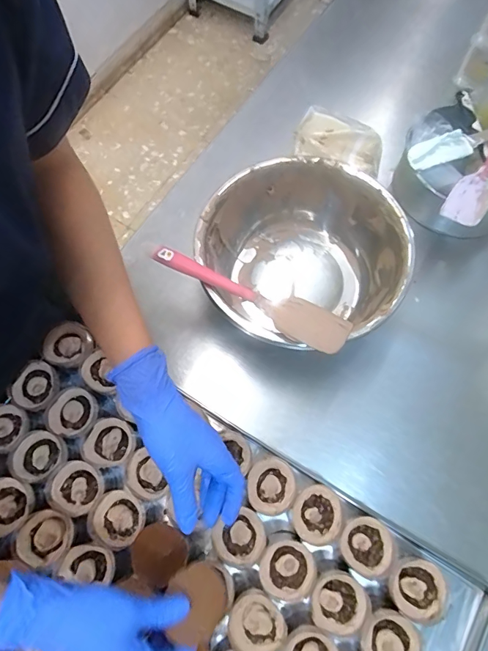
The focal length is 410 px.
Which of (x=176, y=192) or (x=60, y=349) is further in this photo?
(x=176, y=192)

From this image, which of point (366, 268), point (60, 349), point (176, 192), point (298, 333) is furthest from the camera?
point (176, 192)

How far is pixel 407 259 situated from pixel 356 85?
0.457 m

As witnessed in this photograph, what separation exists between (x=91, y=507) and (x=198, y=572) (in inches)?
6.05

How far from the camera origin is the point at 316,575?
43.7cm

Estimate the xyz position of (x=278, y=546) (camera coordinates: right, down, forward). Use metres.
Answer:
(0.037, 0.237, 0.440)

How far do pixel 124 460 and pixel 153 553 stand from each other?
0.342 ft

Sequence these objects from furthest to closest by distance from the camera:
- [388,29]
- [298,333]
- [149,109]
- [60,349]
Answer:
[149,109]
[388,29]
[60,349]
[298,333]

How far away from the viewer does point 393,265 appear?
21.28 inches

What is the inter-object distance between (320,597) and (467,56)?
0.781m

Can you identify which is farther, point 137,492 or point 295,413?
point 295,413

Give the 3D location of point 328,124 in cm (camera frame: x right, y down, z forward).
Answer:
(13.6, -32.4, 66.0)

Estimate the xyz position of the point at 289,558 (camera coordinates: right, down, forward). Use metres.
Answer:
(0.049, 0.249, 0.438)

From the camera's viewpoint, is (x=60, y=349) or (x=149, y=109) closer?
(x=60, y=349)

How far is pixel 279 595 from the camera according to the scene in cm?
42.6

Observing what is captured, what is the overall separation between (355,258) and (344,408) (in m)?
0.226

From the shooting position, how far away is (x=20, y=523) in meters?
0.459

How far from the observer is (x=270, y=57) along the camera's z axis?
1.742 m

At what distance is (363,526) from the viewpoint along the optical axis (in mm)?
455

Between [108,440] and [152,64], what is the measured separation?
1.828m

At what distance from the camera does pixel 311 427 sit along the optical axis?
0.543 metres

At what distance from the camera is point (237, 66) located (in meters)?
1.728

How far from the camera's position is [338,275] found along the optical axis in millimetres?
623
